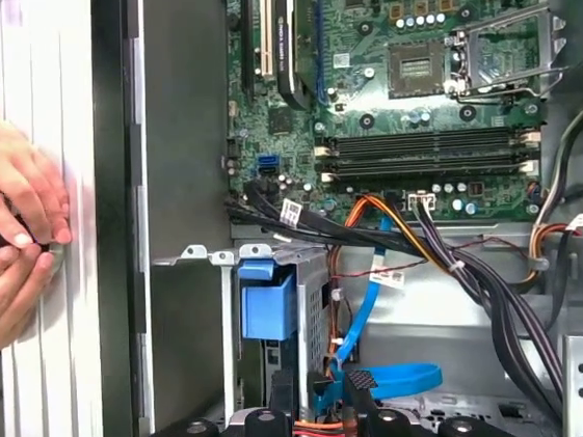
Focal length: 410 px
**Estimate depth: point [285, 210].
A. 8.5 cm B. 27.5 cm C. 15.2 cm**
B

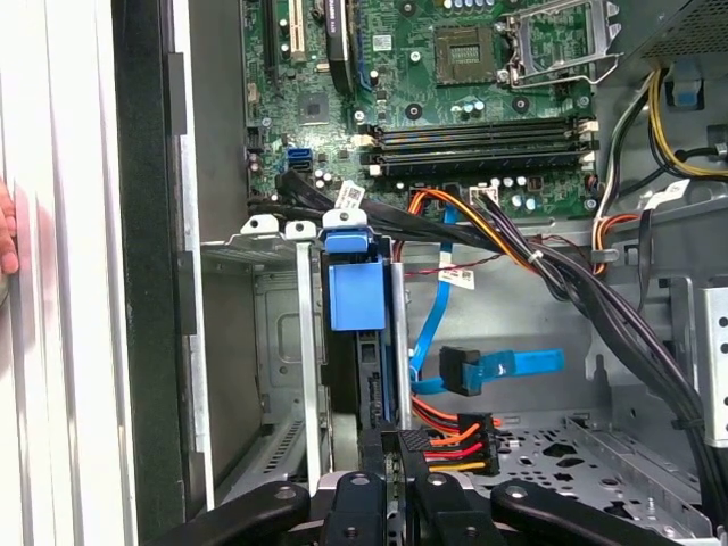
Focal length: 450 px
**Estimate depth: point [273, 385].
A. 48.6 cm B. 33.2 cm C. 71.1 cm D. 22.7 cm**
B

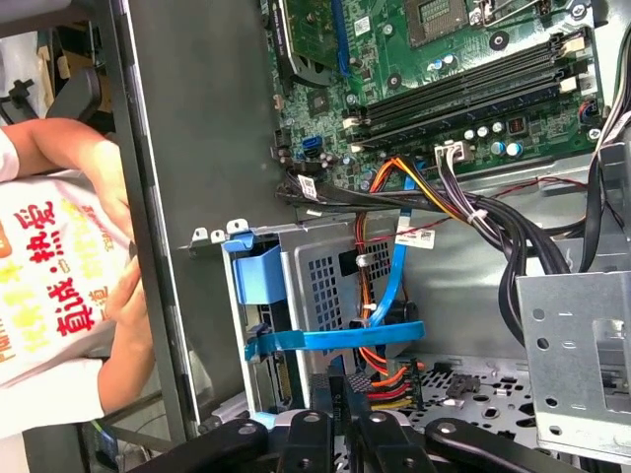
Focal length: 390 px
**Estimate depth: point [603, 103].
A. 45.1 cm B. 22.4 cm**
B

